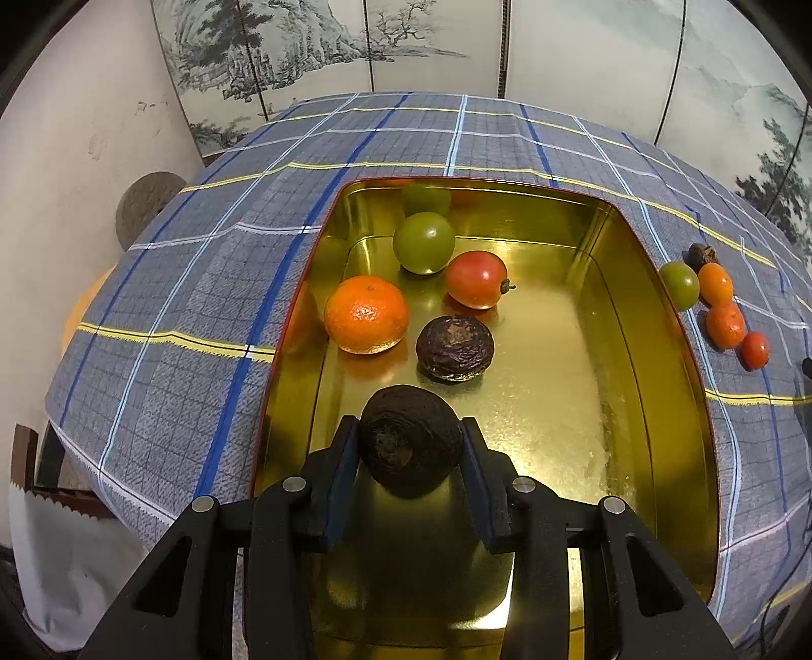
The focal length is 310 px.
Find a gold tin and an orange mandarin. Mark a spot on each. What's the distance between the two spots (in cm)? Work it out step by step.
Gold tin: pixel (655, 325), depth ≈ 12.9 cm
Orange mandarin: pixel (367, 314), depth ≈ 13.7 cm
Gap in the image plane ≈ 15.1 cm
Depth gap = 13.7 - 12.9 = 0.8 cm
Distance = √(gap in the image plane² + depth gap²) = √(15.1² + 0.8²) = 15.1 cm
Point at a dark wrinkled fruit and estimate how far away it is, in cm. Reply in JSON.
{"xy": [409, 442], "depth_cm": 10.2}
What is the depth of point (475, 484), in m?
0.081
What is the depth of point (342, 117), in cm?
37.2
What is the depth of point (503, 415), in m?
0.141
